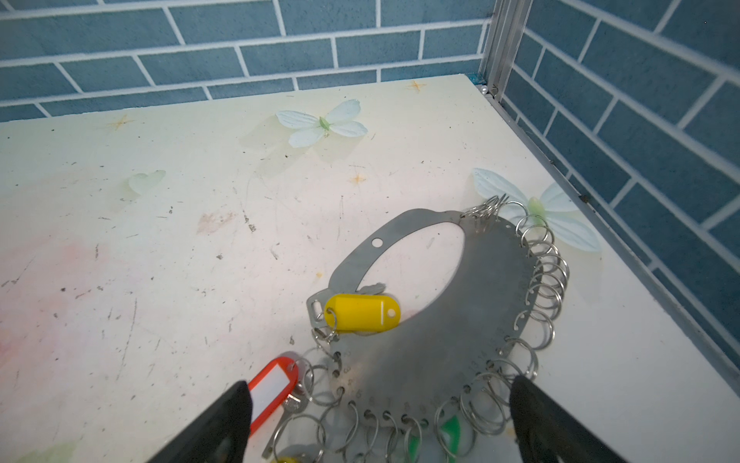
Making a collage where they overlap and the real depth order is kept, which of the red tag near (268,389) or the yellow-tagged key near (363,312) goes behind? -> the yellow-tagged key
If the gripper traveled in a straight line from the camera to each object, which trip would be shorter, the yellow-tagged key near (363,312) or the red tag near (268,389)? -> the red tag
